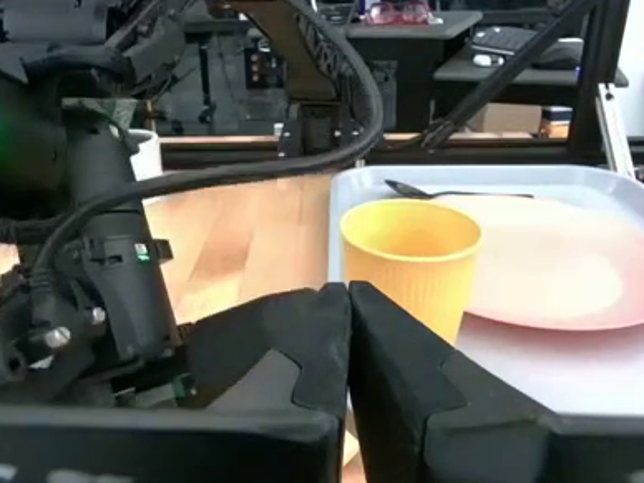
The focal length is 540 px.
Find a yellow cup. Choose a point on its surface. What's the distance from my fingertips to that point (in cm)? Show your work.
Where the fingertips would meet: pixel (345, 306), depth ≈ 11.0 cm
Yellow cup: pixel (410, 238), depth ≈ 32.6 cm
Forward = object depth - fingertip depth = 32.6 - 11.0 = 21.6 cm
Right of the fingertips ≈ 6.0 cm
Down from the fingertips ≈ -0.3 cm
Total distance = sqrt(forward^2 + right^2 + down^2) = sqrt(21.6^2 + 6.0^2 + (-0.3)^2) = 22.4 cm
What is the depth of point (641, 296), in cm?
40.4
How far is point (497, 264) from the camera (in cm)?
46.6
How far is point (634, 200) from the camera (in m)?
0.576
